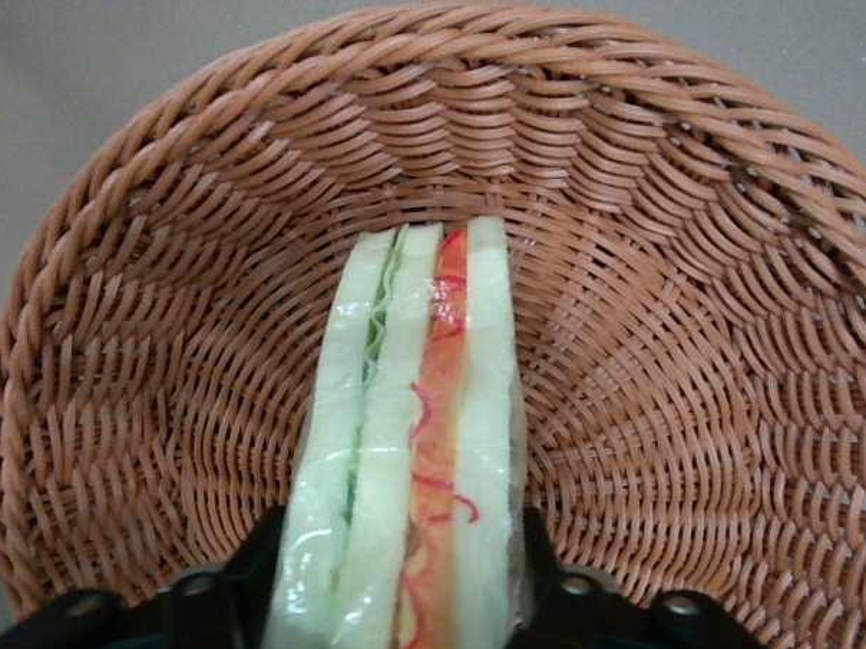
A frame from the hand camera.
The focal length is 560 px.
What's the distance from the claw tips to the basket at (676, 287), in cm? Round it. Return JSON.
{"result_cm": 12}
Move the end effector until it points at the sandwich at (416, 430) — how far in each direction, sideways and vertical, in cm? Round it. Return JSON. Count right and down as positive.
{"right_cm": 0, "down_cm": -4}
